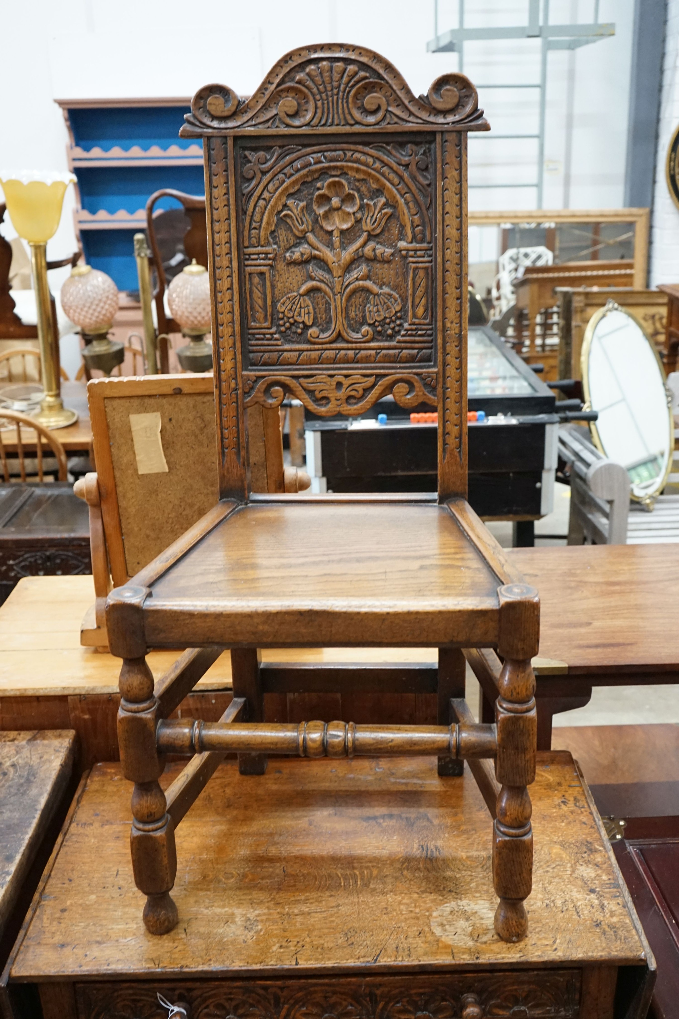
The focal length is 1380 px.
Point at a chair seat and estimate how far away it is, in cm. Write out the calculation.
Position in the image: (327, 576)
Edges: (131, 582), (513, 579)
Size in pixels = sqrt((513 - 131)^2 + (582 - 579)^2) = 382 px
Actual size: about 41.7 cm
Depth = focal length * actual size / size in pixels = 1380 * 41.7 / 382 = 150.6 cm
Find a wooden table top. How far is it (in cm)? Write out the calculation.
Position in the image: (331, 878)
Edges: (46, 889), (616, 868)
Size in pixels = sqrt((616 - 46)^2 + (889 - 868)^2) = 570 px
Actual size: about 66.6 cm
Depth = focal length * actual size / size in pixels = 1380 * 66.6 / 570 = 161.2 cm
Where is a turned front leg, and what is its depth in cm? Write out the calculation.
Position in the image: (514, 758)
Edges: (511, 939), (520, 584)
Size in pixels = sqrt((520 - 511)^2 + (939 - 584)^2) = 355 px
Actual size: about 37.5 cm
Depth = focal length * actual size / size in pixels = 1380 * 37.5 / 355 = 145.8 cm
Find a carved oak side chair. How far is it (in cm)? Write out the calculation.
Position in the image: (332, 349)
Edges: (167, 930), (344, 50)
Size in pixels = sqrt((344 - 167)^2 + (930 - 50)^2) = 898 px
Actual size: about 112.5 cm
Depth = focal length * actual size / size in pixels = 1380 * 112.5 / 898 = 172.9 cm
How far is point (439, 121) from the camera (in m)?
1.722
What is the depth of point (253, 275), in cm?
178.8
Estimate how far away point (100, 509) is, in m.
1.916
